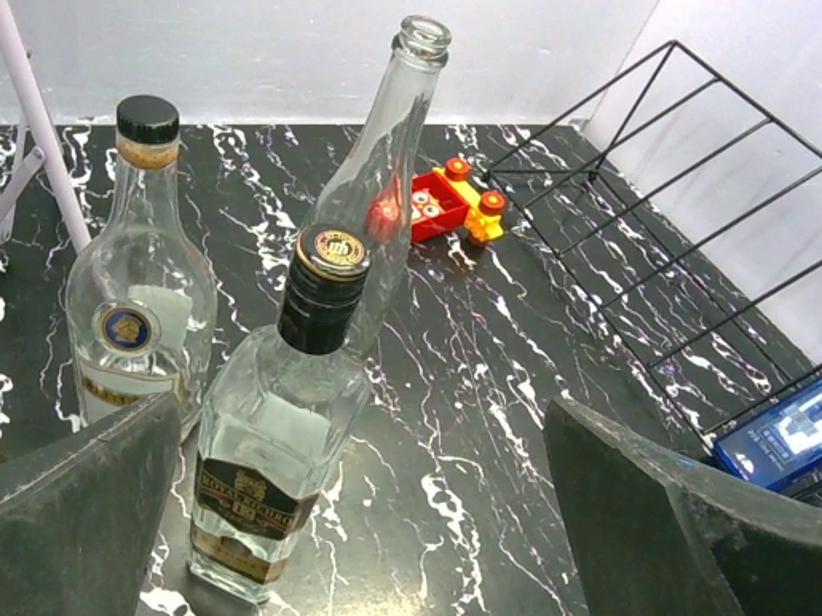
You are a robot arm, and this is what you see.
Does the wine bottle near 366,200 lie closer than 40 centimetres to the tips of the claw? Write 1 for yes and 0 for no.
1
